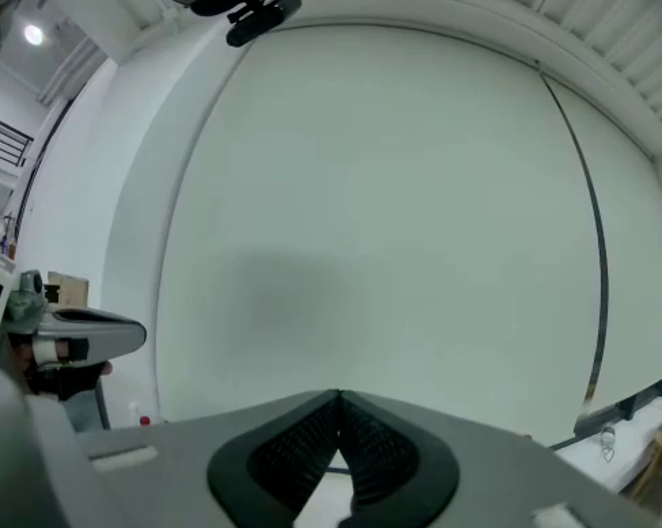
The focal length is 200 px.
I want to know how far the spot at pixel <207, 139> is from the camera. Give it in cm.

About 66.5 centimeters

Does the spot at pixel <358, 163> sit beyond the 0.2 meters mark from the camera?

Yes

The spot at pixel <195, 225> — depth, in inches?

About 23.6 inches

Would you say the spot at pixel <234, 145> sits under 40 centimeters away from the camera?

No

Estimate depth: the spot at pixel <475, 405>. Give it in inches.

About 17.5 inches

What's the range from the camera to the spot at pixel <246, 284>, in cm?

About 54.9 centimeters

